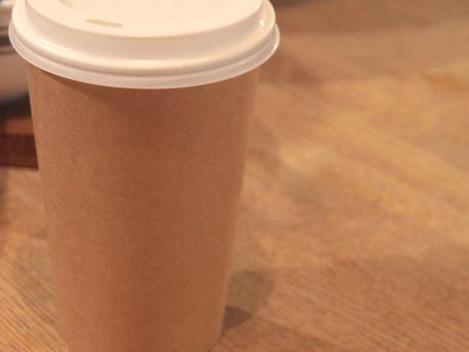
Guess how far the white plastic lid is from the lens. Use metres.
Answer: 0.415
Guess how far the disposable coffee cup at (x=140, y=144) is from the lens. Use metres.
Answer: 0.428
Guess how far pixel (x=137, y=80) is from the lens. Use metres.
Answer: 0.408
